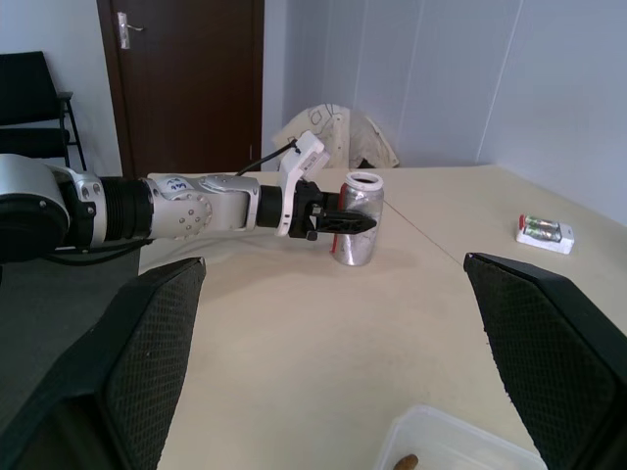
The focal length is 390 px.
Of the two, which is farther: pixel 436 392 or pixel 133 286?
pixel 436 392

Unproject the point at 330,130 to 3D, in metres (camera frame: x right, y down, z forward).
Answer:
(0.095, -0.394, 1.492)

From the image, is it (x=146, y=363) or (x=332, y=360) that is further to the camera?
(x=332, y=360)

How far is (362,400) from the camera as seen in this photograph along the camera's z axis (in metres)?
0.304

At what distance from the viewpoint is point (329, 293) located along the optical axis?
0.426 meters

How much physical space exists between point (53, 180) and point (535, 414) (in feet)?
1.106

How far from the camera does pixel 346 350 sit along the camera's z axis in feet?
1.162

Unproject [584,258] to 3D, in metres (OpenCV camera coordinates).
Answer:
(0.407, 0.038, 0.554)

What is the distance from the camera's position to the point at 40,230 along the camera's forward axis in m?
0.275

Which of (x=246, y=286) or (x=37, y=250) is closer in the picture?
(x=37, y=250)

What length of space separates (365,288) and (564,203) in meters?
0.563

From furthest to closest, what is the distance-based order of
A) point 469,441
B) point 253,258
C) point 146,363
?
point 253,258, point 469,441, point 146,363

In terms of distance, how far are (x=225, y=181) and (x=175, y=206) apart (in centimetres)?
6.4

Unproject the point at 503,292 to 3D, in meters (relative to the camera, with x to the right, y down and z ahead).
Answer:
(0.044, 0.013, 0.085)

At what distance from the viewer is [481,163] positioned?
101.3 centimetres

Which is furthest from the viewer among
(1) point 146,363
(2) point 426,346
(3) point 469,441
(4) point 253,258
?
(4) point 253,258

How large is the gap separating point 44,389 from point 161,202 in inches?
12.52

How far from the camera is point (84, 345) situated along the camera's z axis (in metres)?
0.060

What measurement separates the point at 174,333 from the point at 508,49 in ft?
3.493

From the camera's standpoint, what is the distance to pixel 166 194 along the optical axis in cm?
35.7

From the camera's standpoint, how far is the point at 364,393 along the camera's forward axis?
312 millimetres

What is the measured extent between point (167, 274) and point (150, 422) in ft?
0.094

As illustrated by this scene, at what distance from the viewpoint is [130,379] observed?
2.37 inches
